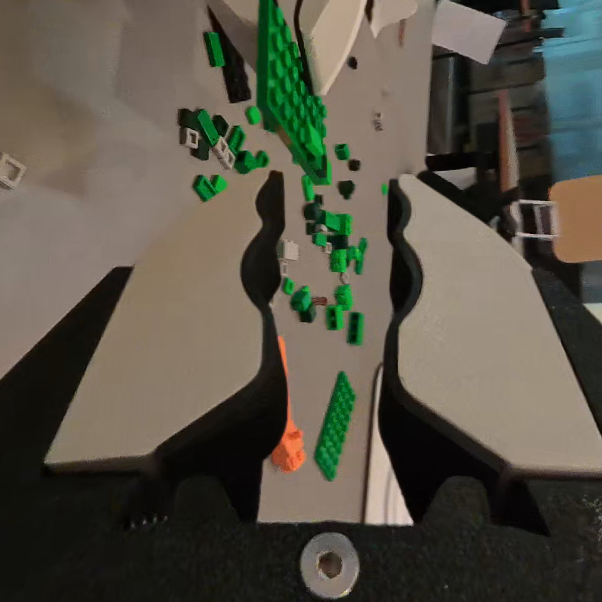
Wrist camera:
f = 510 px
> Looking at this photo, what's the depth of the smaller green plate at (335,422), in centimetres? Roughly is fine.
Roughly 36 centimetres
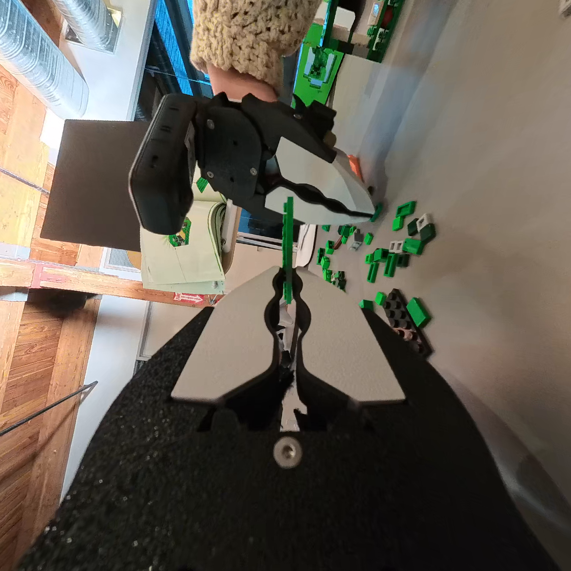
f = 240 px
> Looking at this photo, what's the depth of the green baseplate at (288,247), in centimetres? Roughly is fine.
Roughly 11 centimetres
